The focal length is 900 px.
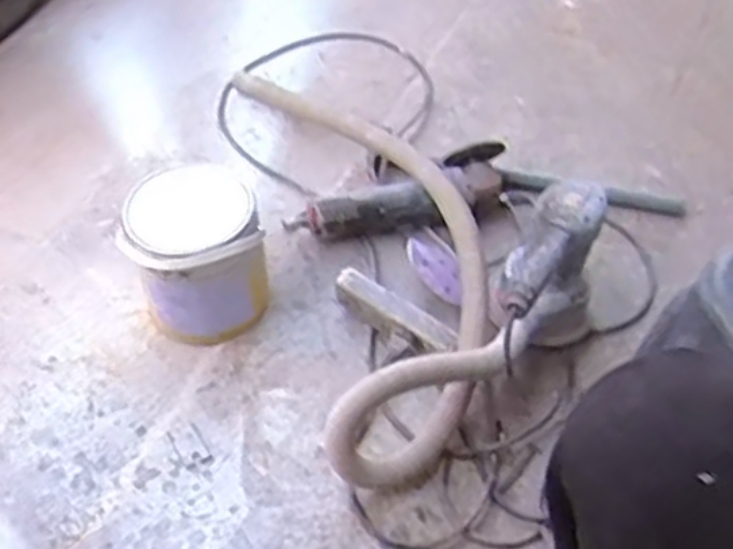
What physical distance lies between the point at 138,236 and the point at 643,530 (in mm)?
753

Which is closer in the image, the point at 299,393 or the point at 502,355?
the point at 502,355

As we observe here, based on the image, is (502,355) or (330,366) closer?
(502,355)

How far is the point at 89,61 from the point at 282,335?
2.525 ft

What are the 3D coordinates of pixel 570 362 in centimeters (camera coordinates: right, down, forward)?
(24.7, 10.7, 110.2)

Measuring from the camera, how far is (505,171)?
50.76 inches

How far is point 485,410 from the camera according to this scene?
3.526 ft

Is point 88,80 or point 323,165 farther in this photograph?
point 88,80

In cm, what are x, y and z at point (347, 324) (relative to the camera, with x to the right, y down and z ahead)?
(-2.4, 6.4, 114.3)

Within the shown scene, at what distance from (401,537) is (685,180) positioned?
0.723 m

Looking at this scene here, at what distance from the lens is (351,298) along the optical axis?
1118 mm

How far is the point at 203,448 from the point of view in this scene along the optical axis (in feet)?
3.369

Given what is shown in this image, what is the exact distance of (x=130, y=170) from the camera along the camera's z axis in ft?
4.416

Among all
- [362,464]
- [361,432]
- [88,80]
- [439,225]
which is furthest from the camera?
[88,80]

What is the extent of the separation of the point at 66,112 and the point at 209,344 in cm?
61.1

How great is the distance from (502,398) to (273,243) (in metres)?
0.389

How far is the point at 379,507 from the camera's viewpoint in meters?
0.991

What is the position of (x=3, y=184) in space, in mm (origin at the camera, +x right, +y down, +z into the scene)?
(-572, -142, 1400)

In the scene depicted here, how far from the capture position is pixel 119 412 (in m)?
1.066

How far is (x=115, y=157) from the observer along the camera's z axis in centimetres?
136.8

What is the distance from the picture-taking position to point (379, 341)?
3.656 ft

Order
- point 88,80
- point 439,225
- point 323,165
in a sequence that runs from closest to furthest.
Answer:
point 439,225, point 323,165, point 88,80

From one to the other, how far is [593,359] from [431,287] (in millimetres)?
219
